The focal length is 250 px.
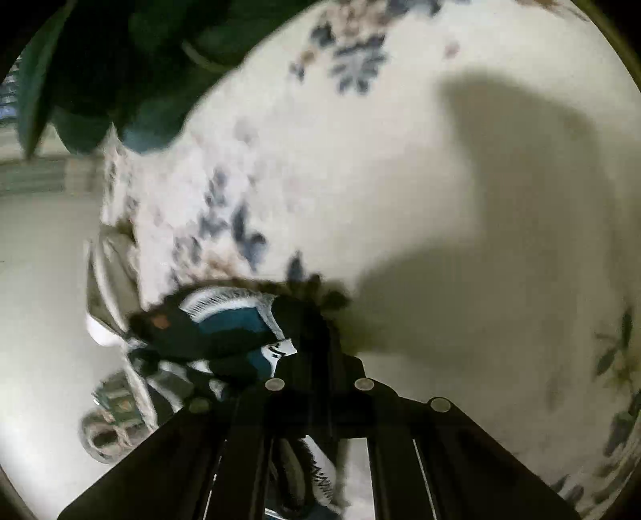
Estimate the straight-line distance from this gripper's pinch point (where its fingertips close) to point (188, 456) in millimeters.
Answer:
92

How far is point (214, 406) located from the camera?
0.216 feet

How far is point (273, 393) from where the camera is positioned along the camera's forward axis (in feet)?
0.232

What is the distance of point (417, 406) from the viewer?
6.6 centimetres

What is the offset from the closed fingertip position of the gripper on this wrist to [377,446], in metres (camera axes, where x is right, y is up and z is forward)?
(0.013, -0.006, -0.081)

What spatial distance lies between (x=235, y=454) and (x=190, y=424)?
0.021 m

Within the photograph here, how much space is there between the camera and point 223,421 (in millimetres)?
62

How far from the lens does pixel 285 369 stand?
0.085 m

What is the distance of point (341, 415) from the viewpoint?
0.224ft

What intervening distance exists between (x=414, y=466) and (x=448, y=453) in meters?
0.013

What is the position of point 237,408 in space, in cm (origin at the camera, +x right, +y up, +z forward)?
(-2.3, -4.0, 6.2)

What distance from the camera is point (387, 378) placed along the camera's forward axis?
0.123 meters

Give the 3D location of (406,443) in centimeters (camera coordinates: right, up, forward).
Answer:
(2.2, -4.2, 4.8)

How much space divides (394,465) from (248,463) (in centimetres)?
3.3

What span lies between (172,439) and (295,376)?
0.157 feet

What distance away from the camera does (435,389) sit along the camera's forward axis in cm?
10.9

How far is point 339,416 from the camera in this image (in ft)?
0.224

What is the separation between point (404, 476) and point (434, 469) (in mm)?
15

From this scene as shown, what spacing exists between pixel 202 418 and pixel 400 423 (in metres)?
0.056

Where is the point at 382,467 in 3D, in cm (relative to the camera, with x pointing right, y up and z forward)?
(1.4, -4.4, 4.2)
